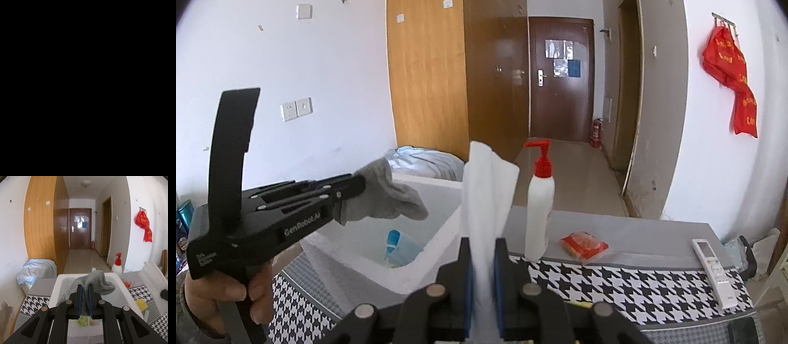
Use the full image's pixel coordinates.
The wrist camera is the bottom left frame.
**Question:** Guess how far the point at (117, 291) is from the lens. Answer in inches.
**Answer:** 7.1 inches

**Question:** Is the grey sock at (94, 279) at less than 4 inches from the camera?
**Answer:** no

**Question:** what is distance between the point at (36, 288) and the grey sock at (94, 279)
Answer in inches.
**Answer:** 15.9 inches

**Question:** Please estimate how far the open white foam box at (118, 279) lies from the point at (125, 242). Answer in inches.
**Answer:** 54.0 inches

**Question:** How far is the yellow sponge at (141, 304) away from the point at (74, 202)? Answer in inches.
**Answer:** 158.9 inches

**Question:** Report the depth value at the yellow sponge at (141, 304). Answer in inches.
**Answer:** 9.6 inches

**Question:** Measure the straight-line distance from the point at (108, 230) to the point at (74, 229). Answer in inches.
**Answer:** 64.3 inches

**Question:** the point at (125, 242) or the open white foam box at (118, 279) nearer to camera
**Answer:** the open white foam box at (118, 279)

